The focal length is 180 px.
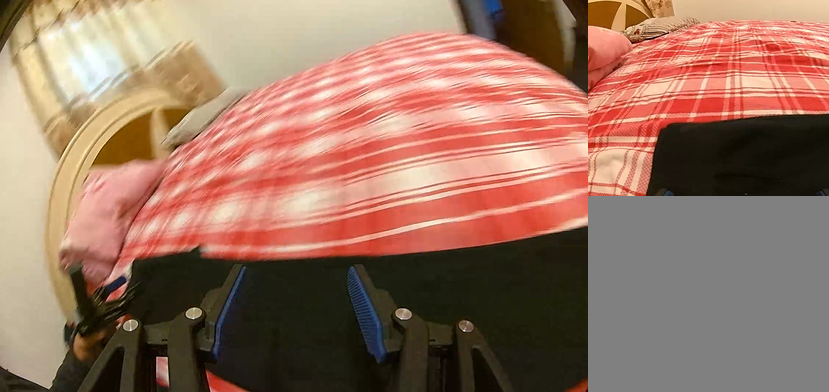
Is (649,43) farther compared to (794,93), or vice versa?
(649,43)

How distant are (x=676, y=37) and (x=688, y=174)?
0.708 m

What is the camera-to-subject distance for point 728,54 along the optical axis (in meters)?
0.401

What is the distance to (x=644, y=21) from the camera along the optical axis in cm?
105.6

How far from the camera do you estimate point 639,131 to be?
0.191 metres

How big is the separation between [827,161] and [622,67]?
0.551 metres

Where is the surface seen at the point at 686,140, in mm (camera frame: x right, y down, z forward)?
(-18, 33, 133)

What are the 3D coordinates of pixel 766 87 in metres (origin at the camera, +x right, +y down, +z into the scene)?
(0.080, -0.017, 0.237)

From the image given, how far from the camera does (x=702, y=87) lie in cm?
26.2

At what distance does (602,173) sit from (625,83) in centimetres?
23.9

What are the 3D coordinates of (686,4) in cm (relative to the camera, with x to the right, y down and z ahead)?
(-31.5, -114.0, 189.0)

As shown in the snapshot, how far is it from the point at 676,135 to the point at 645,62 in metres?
0.388

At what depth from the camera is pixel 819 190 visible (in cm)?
8.6

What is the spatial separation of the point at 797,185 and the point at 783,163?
19mm

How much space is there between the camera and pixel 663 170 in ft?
0.401

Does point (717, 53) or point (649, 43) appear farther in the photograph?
point (649, 43)

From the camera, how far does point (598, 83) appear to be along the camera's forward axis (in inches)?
16.07

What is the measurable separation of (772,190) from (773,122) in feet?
0.172

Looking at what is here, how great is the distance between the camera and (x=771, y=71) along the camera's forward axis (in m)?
0.287

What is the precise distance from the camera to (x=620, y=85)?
0.350m

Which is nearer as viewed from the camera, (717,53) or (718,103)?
(718,103)

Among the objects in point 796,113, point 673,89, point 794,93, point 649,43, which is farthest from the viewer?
point 649,43

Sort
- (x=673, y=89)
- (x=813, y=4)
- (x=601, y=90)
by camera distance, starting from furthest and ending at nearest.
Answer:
1. (x=813, y=4)
2. (x=601, y=90)
3. (x=673, y=89)
